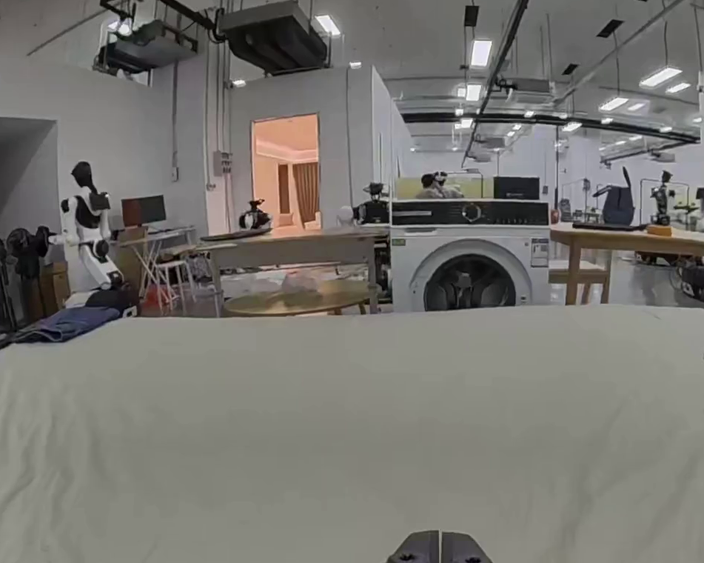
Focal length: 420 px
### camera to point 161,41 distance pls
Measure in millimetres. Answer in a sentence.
From where the picture was taken, point 161,41 is about 4764 mm away.

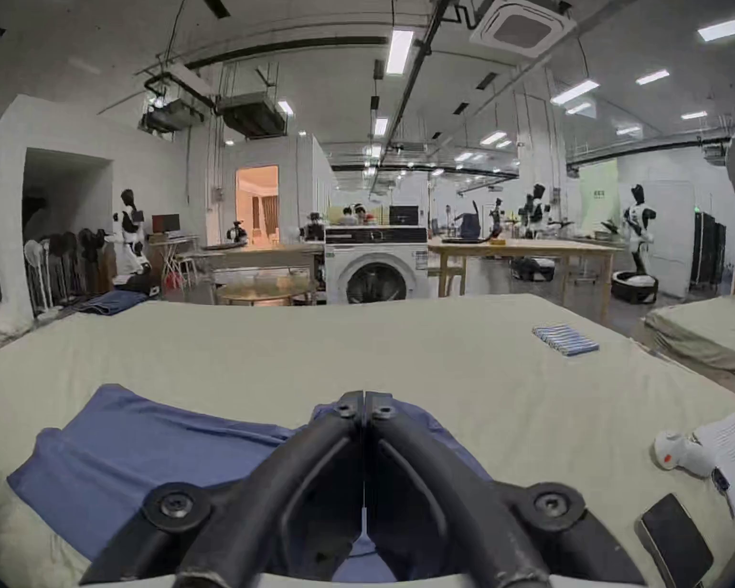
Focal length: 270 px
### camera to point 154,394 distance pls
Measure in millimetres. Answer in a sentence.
From where the picture was taken, point 154,394 is about 404 mm away.

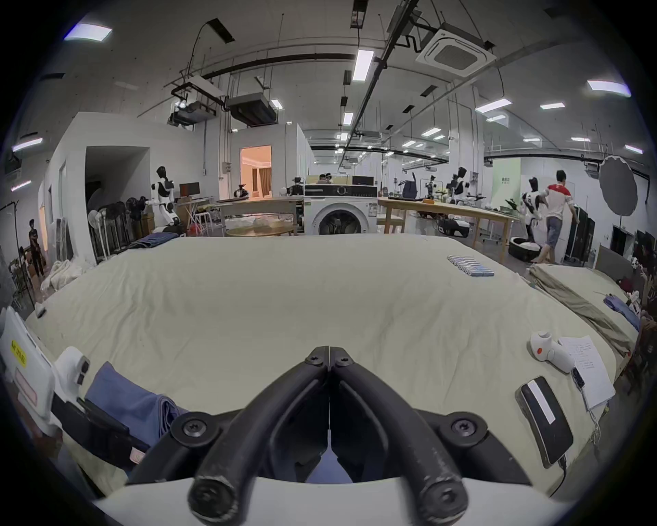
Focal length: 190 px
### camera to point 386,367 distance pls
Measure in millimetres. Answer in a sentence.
From where the picture was taken, point 386,367 is about 263 mm away.

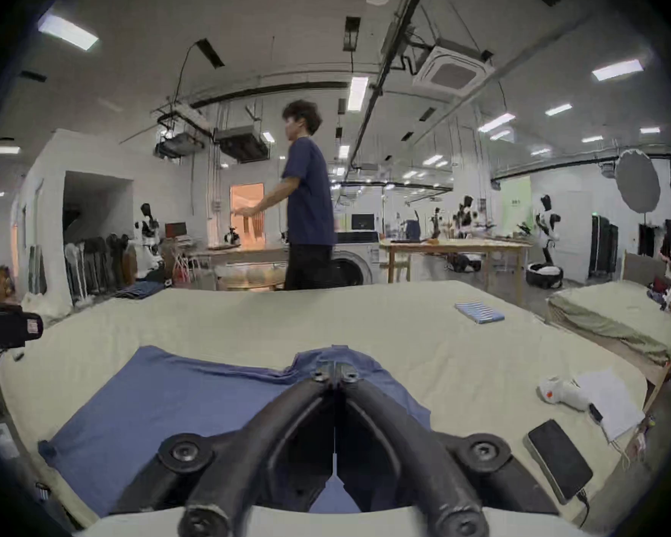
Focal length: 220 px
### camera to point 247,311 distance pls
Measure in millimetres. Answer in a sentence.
From where the picture was taken, point 247,311 is about 777 mm away.

